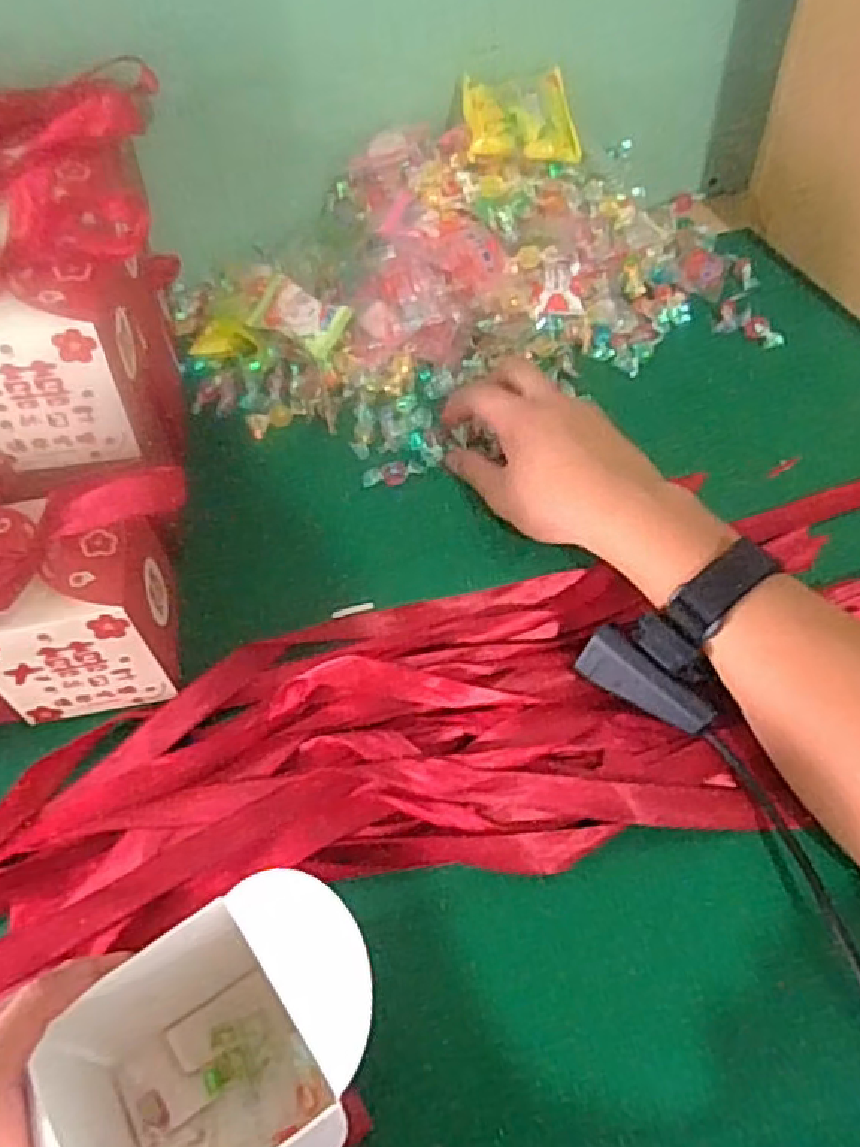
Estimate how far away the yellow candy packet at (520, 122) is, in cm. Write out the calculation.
Edge pixels: (461, 116), (573, 116)
Actual span ≈ 7.5 cm
Apparent span = 573 − 461 = 112 px
Focal length ≈ 860 px
Distance = focal length × actual span / apparent span = 860 × 7.5 / 112 = 57.6 cm
